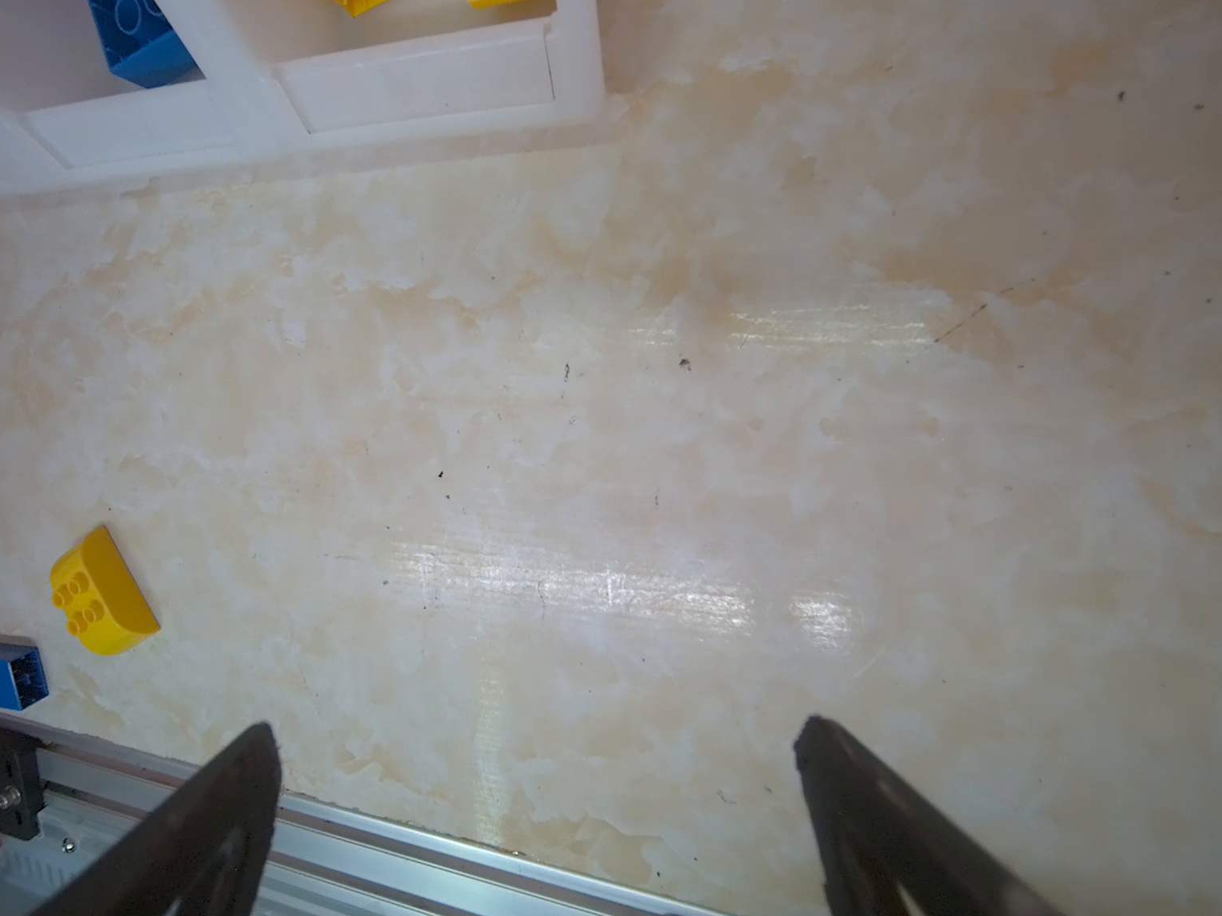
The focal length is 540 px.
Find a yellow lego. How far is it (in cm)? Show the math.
Location: (111, 622)
Endpoints: (71, 551), (125, 650)
Apparent size = √((125 − 71)² + (650 − 551)²) = 113 px
True size ≈ 5.8 cm
Distance = focal length × true size ÷ apparent size = 540 × 5.8 ÷ 113 = 27.7 cm
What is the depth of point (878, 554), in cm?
19.5
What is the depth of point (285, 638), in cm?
28.1
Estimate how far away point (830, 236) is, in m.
0.182
